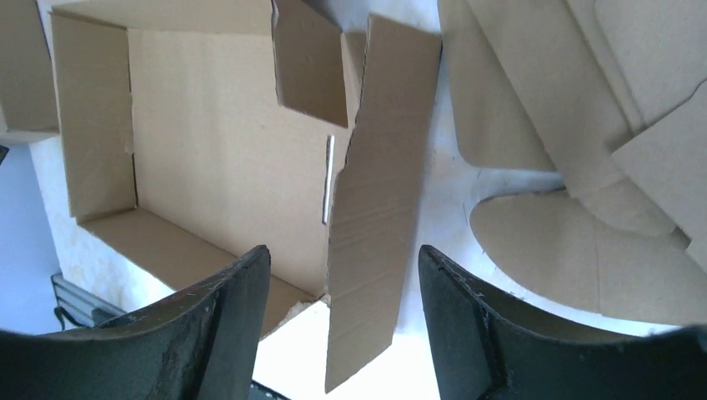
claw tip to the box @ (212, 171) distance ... 20.4 centimetres.
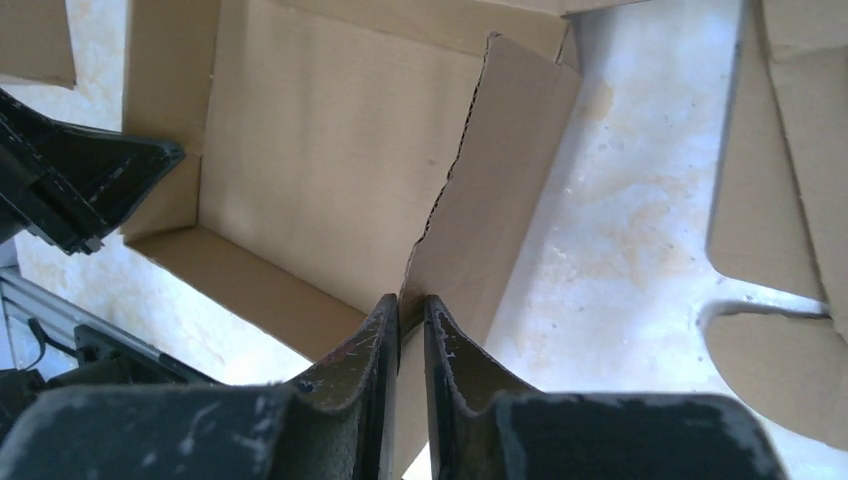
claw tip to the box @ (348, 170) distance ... 15.7 centimetres.
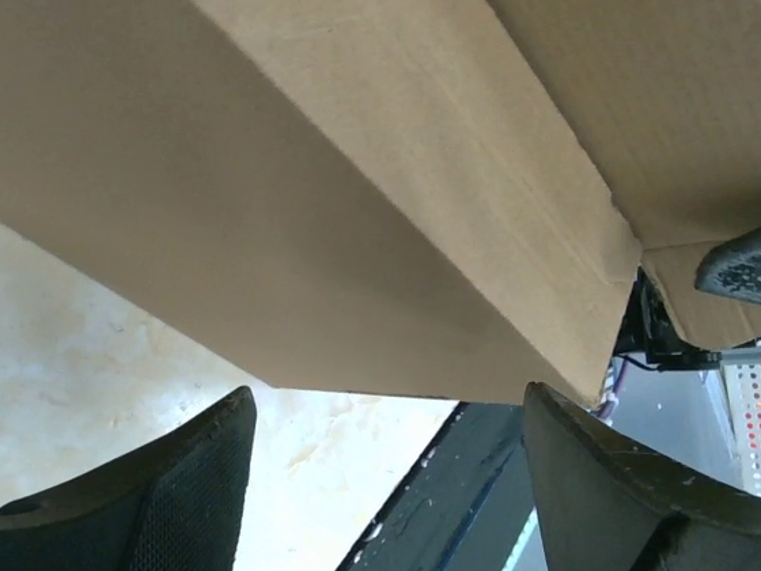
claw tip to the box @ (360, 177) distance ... 5.7 centimetres.
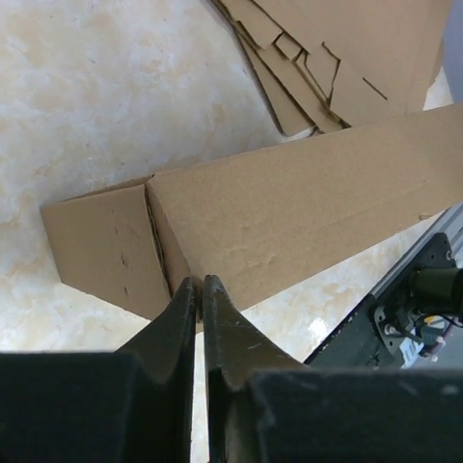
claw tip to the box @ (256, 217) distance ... 4.3 centimetres.
